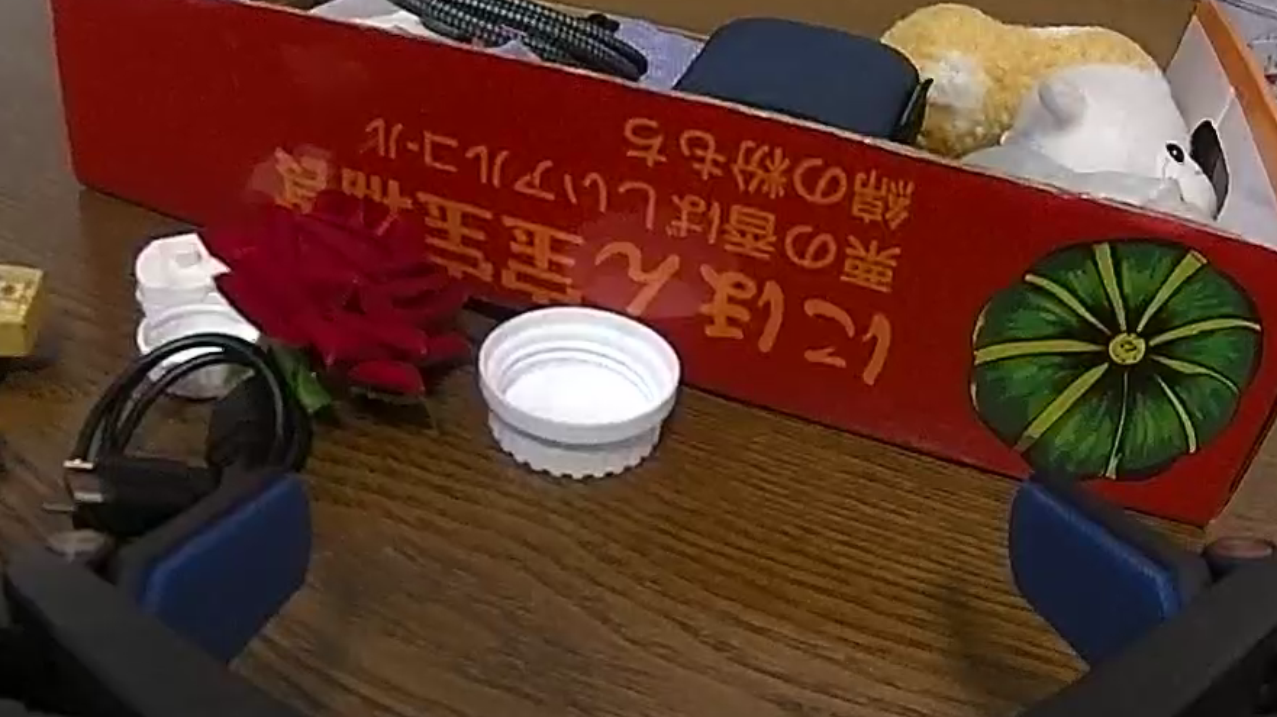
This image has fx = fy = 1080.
**Suppose a fan blew on the plush toy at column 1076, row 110 from the side that faces the centre of the picture. Which way would it get pushed, right or left?**
Right

**For the plush toy to come late in a sideways sweep across the picture, which side should the sweep start on, left or right?**
Left

**Would the red flower at column 335, row 280 mostly fit inside a crop of the image's right half?**
No

**If things can only be pushed rightward in the camera's view, which of the red flower at column 335, row 280 or the cap at column 576, row 384 should be pushed to widen the gap between them?**
The cap

